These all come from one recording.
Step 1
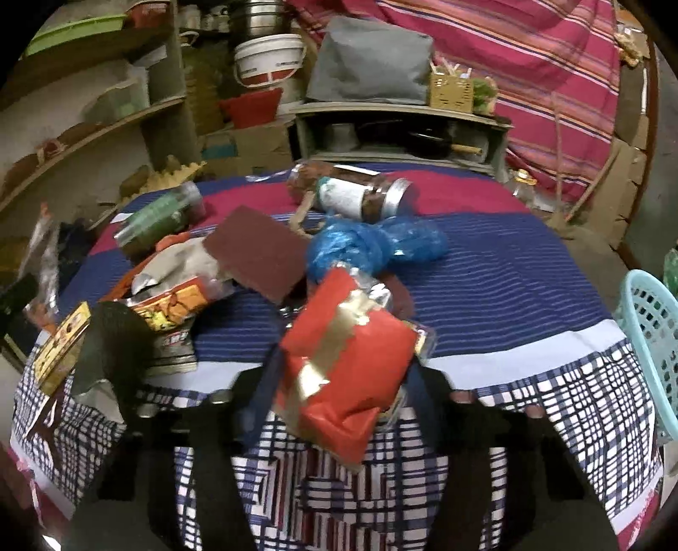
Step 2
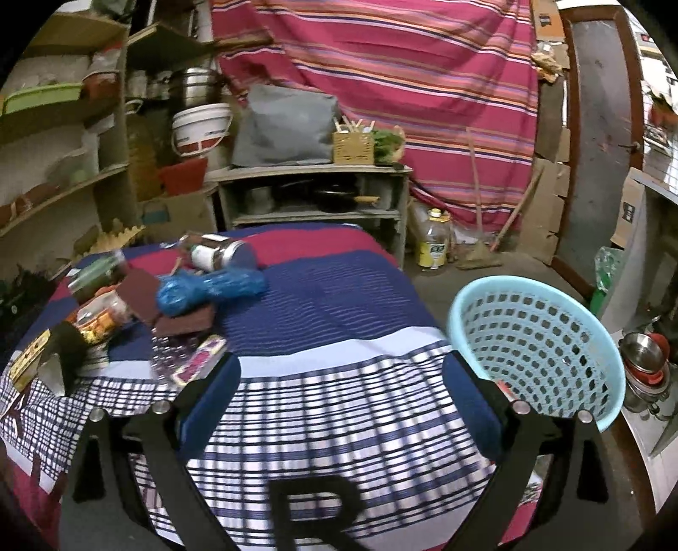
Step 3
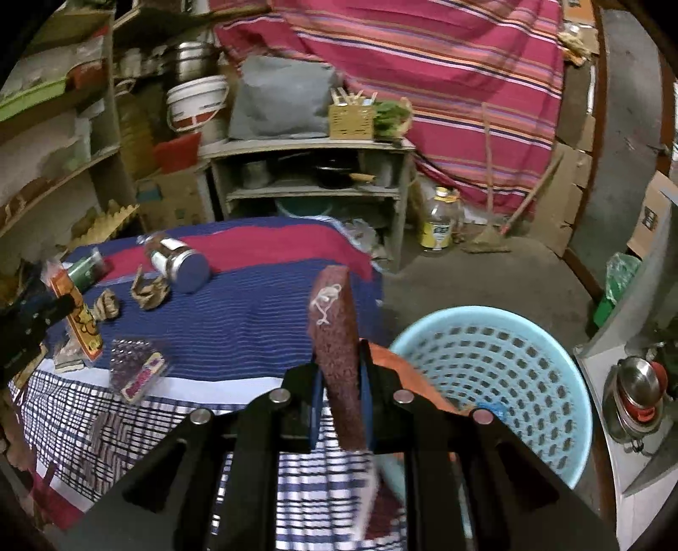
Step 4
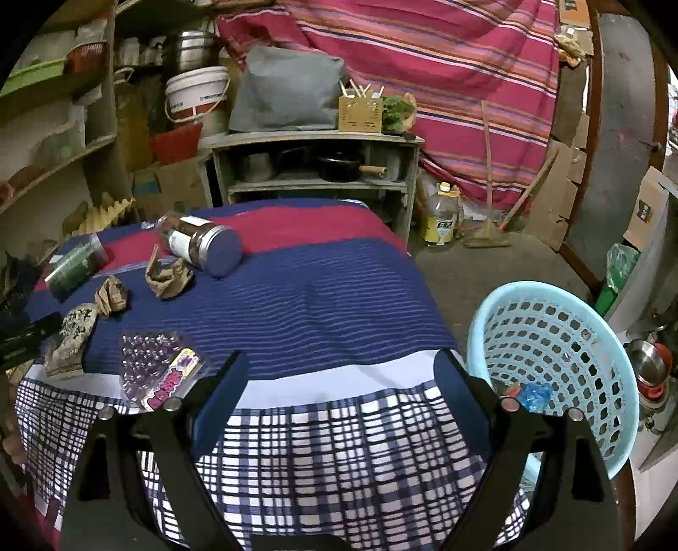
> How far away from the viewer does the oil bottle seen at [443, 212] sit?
~112.7 cm.
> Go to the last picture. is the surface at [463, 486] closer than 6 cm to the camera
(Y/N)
N.
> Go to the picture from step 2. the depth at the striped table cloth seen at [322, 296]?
~30.4 cm.
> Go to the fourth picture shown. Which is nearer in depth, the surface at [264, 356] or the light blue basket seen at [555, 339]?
The surface at [264, 356].
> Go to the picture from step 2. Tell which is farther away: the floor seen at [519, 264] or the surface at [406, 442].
The floor seen at [519, 264].
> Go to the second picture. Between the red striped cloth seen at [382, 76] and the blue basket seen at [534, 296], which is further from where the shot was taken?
The red striped cloth.
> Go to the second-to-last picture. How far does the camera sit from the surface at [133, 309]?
~29.2 cm.
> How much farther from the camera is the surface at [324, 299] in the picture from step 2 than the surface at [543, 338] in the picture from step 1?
14.8 cm.
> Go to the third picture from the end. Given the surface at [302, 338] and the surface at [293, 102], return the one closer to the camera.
The surface at [302, 338].
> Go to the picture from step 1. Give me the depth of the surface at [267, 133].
~70.3 cm.
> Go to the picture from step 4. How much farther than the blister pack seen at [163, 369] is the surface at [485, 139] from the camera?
~92.9 cm.
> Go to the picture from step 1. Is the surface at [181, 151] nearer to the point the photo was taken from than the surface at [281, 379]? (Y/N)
N.
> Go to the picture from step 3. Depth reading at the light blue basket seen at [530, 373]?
~25.3 cm.
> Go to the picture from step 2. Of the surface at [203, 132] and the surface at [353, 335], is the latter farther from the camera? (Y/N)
N.
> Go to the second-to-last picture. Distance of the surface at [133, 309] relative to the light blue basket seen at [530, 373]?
~55.4 cm.
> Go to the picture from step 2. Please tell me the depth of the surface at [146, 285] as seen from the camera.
~25.9 cm.
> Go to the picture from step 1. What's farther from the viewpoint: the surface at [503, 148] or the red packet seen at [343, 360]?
The surface at [503, 148].
